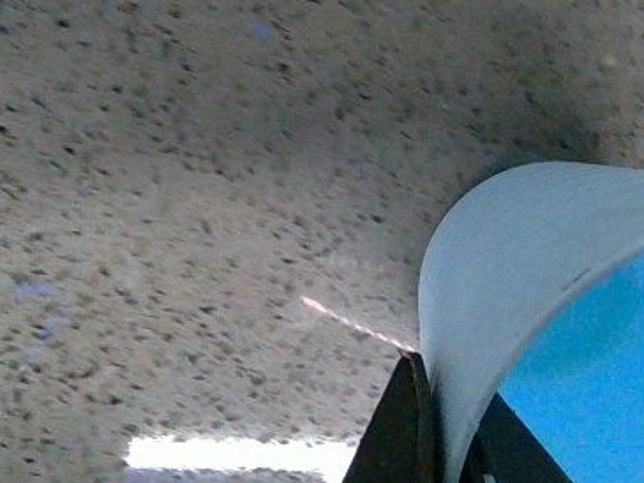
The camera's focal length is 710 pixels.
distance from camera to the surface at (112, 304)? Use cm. Approx. 15.0 centimeters.
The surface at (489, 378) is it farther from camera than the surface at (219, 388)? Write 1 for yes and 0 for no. 0
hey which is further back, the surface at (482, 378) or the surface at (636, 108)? The surface at (636, 108).
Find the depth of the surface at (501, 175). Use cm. Approx. 15.6 centimeters.
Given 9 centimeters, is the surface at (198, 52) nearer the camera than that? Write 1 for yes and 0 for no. 0
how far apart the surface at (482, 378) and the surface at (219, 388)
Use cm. Approx. 9.3 centimeters.
